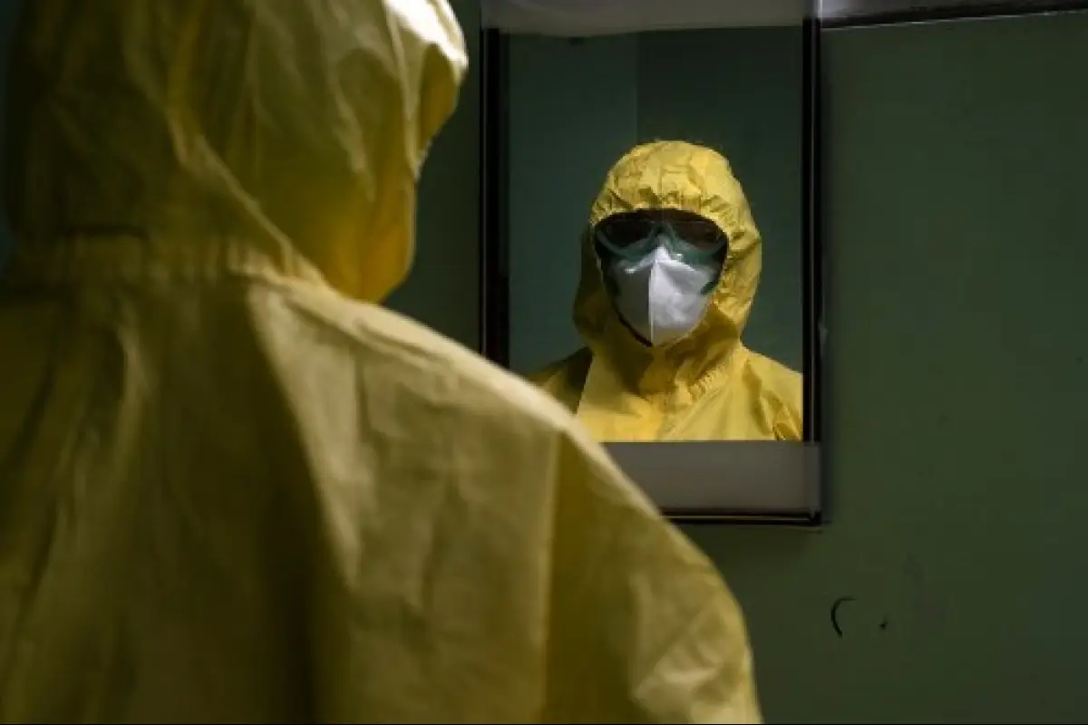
Input: is the white n95 respirator mask at pixel column 662, row 294 thinner than 0.2 ft across
Output: nope
Input: The yellow suit hood at pixel column 727, row 300 less wide than 1.3 ft?
Output: yep
